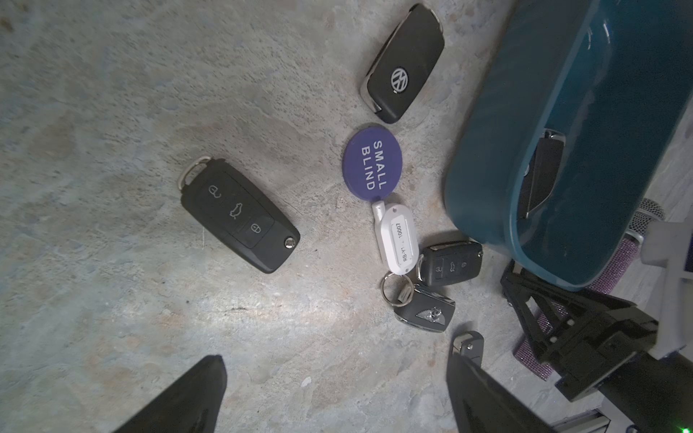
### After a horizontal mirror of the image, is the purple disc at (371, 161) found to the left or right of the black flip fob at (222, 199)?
left

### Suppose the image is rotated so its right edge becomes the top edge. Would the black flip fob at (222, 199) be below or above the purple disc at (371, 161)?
below

